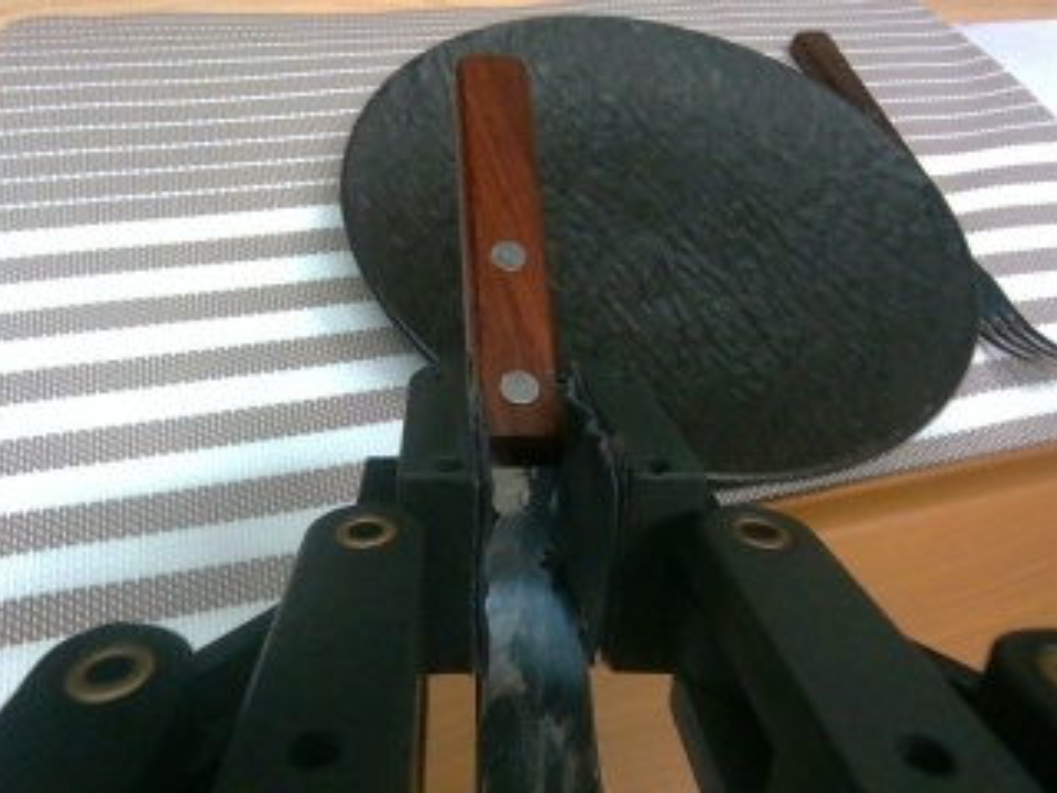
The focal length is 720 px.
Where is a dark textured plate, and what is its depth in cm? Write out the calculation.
Position in the image: (761, 272)
Edge pixels: (369, 104), (964, 367)
Apparent size = sqrt((964 - 369)**2 + (367 - 104)**2) = 651 px
Actual size ~ 20.6 cm
Distance from the camera = focal length * actual size / apparent size = 720 * 20.6 / 651 = 22.8 cm
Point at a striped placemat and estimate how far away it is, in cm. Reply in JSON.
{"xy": [173, 365], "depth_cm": 21.1}
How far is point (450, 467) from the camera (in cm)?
8.1
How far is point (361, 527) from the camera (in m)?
0.075
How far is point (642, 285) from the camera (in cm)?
23.5
